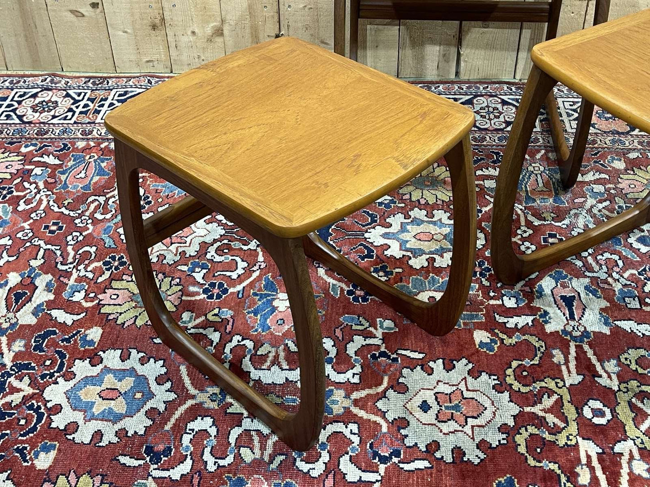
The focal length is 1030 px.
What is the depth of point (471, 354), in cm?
174.3
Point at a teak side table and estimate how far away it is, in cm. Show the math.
Pixel: (290, 184)
Edge pixels: (128, 103), (469, 281)
Apparent size = √((469 − 128)² + (281 − 103)²) = 385 px
Real size ≈ 56.5 cm
Distance = focal length × real size / apparent size = 1030 × 56.5 / 385 = 151.2 cm
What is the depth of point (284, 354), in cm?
175.4
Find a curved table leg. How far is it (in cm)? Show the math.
Pixel: (198, 356)
Edge pixels: (115, 143), (320, 429)
Apparent size = √((320 − 115)² + (429 − 143)²) = 352 px
Real size ≈ 54.2 cm
Distance = focal length × real size / apparent size = 1030 × 54.2 / 352 = 158.6 cm
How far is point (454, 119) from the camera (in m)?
1.496
